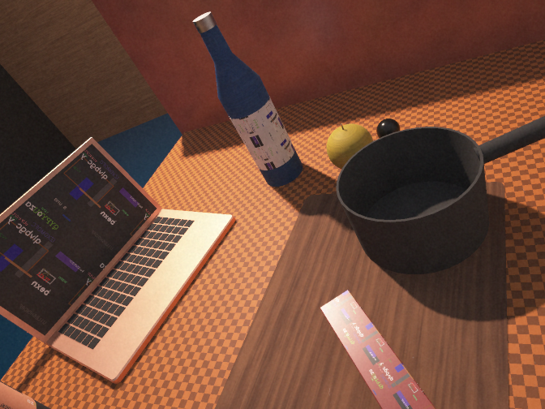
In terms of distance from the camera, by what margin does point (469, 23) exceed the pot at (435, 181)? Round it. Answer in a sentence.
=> My estimate is 17 centimetres.
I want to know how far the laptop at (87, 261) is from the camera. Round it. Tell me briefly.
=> Depth: 72 centimetres.
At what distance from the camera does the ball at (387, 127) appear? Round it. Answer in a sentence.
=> I'd estimate 66 centimetres.
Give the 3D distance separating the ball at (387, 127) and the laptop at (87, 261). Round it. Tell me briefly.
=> approx 57 centimetres
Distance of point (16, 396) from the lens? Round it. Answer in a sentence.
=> I'd estimate 51 centimetres.
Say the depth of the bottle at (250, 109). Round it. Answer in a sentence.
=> It's roughly 63 centimetres from the lens.
